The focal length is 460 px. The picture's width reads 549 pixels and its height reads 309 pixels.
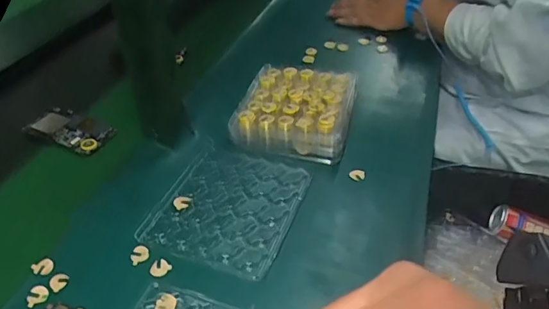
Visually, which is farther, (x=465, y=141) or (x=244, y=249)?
(x=465, y=141)

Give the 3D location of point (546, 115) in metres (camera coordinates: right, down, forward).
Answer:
(0.483, -0.069, 0.813)

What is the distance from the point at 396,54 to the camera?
0.798 m

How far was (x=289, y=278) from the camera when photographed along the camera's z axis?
436 mm

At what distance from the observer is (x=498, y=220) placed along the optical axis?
0.775 m

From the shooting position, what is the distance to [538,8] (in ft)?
2.126

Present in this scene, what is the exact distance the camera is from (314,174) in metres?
0.545

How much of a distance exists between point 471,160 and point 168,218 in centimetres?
58.5

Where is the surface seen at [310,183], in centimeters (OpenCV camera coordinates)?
(4.1, 3.3, 53.3)

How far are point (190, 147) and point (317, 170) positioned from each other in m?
0.164

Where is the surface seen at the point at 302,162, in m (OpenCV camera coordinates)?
(0.035, 0.010, 0.568)

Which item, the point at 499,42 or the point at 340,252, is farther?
the point at 499,42

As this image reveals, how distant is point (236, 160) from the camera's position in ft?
1.866

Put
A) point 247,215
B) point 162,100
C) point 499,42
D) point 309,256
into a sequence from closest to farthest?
point 309,256
point 247,215
point 162,100
point 499,42

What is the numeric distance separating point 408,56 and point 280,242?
474 millimetres

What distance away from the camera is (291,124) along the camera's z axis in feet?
1.846

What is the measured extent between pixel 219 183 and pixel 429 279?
37.0 cm

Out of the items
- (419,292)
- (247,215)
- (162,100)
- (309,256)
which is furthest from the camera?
(162,100)

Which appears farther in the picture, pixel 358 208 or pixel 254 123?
pixel 254 123

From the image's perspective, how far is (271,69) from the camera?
675 millimetres

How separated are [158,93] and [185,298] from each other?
248 mm

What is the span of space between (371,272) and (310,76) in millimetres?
314

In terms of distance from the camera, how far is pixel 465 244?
747 mm
